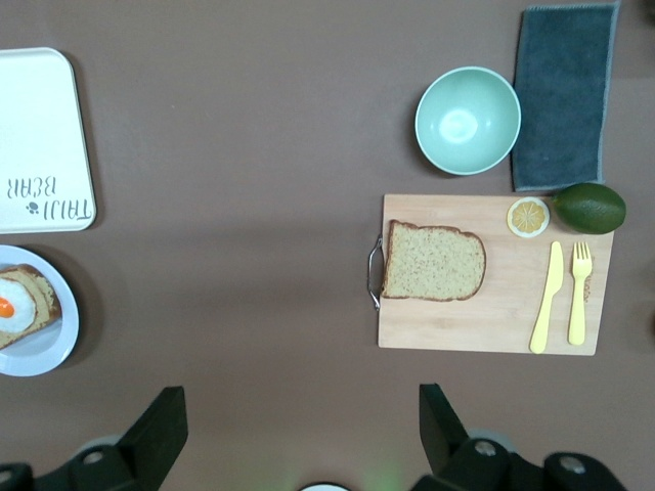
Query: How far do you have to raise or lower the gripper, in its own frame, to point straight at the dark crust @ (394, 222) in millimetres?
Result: 47 mm up
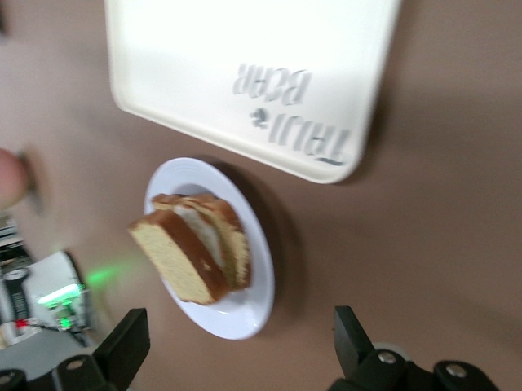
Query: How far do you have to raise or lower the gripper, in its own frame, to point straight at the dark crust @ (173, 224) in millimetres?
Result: 18 mm up
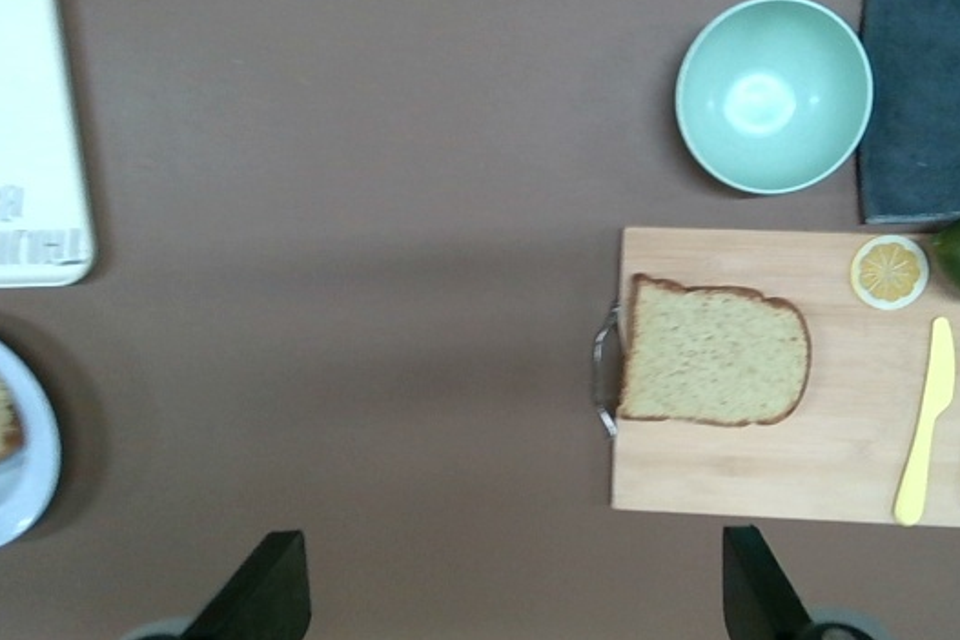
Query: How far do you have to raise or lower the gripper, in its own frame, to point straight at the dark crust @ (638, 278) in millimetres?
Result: 17 mm up
